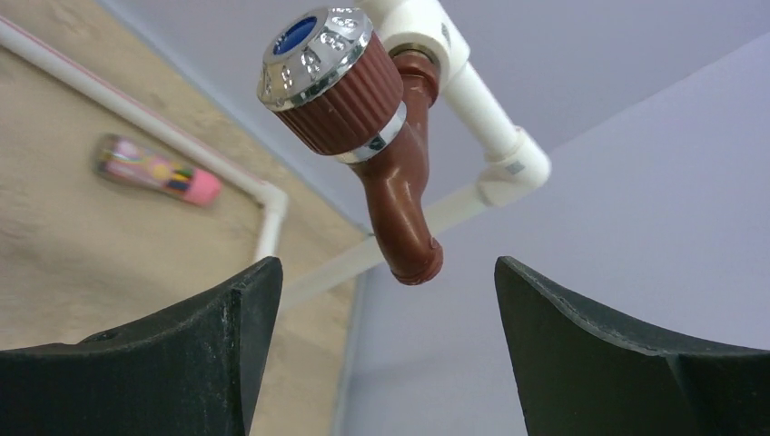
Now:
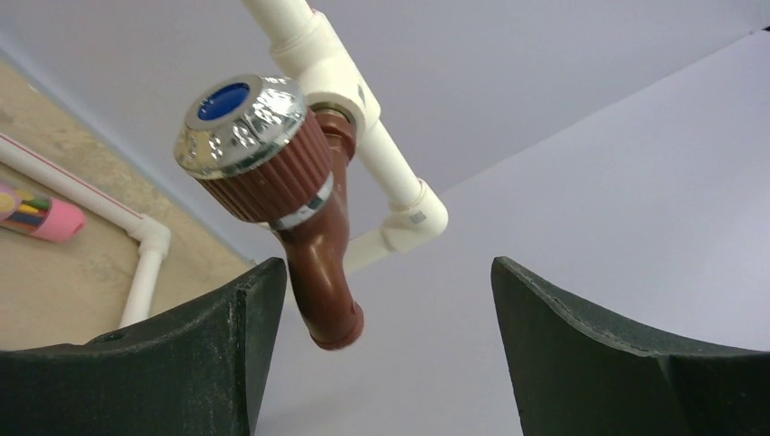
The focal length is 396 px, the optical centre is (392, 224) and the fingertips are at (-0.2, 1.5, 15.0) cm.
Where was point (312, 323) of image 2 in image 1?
[392, 258]
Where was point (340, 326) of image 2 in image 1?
[418, 260]
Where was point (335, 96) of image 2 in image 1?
[417, 36]
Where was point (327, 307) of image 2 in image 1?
[403, 241]
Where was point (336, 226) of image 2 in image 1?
[413, 161]
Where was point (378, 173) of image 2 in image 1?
[468, 119]
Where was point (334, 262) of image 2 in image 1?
[410, 196]
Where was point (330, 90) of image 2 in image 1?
[411, 30]
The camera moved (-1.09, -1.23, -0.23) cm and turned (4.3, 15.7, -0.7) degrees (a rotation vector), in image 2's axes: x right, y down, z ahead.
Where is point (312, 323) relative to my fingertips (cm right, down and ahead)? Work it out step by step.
In image 1: (392, 258)
Lens distortion: small
Without the rotation = (392, 258) rotated by (-4.3, -15.7, 0.7) degrees = (279, 290)
Shift in x = 279 - 312 = -33 px
Pixels from centre = 279 - 392 = -113 px
Depth = (focal length * move right - pixels from centre * move ahead) / shift = (396 * (-1.09) - (-113) * (-0.23)) / (-33) = (-431.64 - 25.99) / (-33) = -457.63 / (-33) = 13.9 cm
Right of the camera = (x - centre x) * depth / focal length = (312 - 392) * 13.9 / 396 = -2.8 cm
Down from the camera = (y - centre y) * depth / focal length = (323 - 224) * 13.9 / 396 = 3.5 cm
From the fingertips = (right, down, depth) - fingertips = (-2.8, 3.5, 13.9) - (-0.2, 1.5, 15.0) = (-2.6, 2.0, -1.1) cm
Between the fingers? maybe
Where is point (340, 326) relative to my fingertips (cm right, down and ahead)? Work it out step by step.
In image 1: (418, 260)
Lens distortion: small
Without the rotation = (418, 260) rotated by (-4.3, -15.7, 0.7) degrees = (307, 291)
Shift in y = 291 - 326 = -35 px
Pixels from centre = 291 - 224 = 67 px
Depth = (focal length * move down - pixels from centre * move ahead) / shift = (396 * (-1.23) - 67 * (-0.23)) / (-35) = (-487.08 - (-15.41)) / (-35) = -471.67 / (-35) = 13.5 cm
Right of the camera = (x - centre x) * depth / focal length = (340 - 392) * 13.5 / 396 = -1.8 cm
Down from the camera = (y - centre y) * depth / focal length = (326 - 224) * 13.5 / 396 = 3.5 cm
From the fingertips = (right, down, depth) - fingertips = (-1.8, 3.5, 13.5) - (-0.2, 1.5, 15.0) = (-1.6, 2.0, -1.5) cm
Between the fingers? yes
